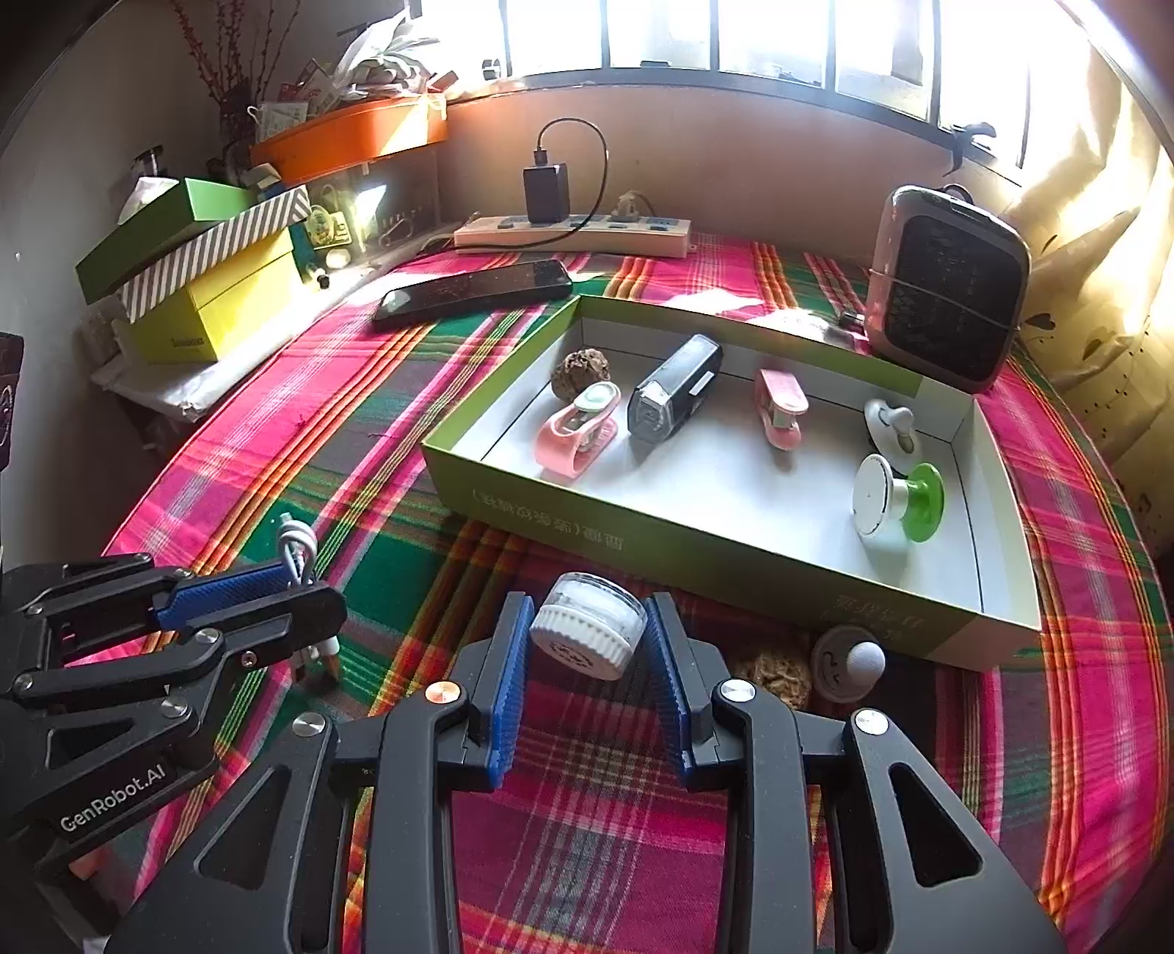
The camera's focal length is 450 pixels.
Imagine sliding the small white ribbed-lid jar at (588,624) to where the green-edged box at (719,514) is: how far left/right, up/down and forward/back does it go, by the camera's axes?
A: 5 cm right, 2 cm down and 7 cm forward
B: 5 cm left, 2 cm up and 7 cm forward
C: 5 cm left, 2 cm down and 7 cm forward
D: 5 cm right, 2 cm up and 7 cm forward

D

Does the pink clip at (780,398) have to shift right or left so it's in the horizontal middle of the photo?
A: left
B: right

A

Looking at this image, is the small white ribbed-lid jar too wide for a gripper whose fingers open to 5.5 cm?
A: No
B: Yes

A

